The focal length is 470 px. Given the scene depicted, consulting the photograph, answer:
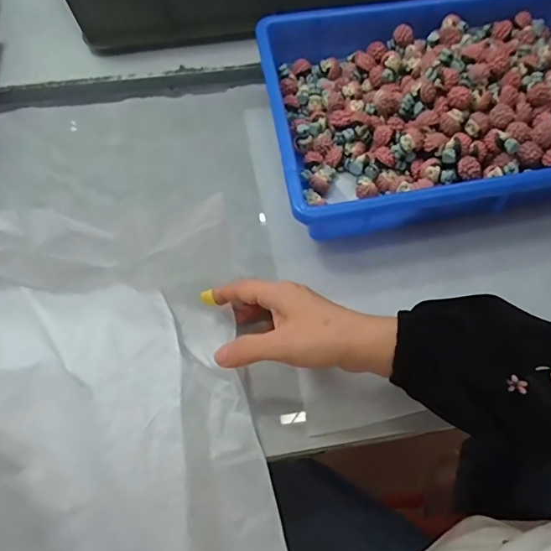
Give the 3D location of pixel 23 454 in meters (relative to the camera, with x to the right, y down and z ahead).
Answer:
(-0.172, 0.124, 0.344)

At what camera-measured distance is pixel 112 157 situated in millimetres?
496

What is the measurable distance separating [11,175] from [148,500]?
35.2 cm

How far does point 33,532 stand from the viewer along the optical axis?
322 millimetres

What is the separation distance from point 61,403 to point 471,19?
1.754 ft

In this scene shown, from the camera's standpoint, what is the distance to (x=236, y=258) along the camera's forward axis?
1.412 ft

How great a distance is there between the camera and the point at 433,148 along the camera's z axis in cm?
40.1

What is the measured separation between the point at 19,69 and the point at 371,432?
2.057 ft

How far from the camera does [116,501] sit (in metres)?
0.318

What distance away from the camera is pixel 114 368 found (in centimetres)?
35.7

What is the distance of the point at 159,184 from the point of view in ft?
1.578

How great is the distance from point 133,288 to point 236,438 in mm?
143

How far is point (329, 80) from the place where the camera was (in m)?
0.508

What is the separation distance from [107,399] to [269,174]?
24.8cm

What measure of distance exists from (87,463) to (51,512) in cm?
3.7

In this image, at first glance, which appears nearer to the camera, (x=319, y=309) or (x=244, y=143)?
(x=319, y=309)

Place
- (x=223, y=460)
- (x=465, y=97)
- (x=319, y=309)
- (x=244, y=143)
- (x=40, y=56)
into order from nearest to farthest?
(x=319, y=309), (x=223, y=460), (x=465, y=97), (x=244, y=143), (x=40, y=56)

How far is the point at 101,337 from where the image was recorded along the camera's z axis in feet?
1.218

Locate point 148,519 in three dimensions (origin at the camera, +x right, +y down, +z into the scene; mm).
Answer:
(-79, 156, 308)

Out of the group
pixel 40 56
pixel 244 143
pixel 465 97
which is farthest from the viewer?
pixel 40 56

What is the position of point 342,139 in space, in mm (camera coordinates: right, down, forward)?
(67, -131, 453)

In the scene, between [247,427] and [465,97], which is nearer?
[247,427]
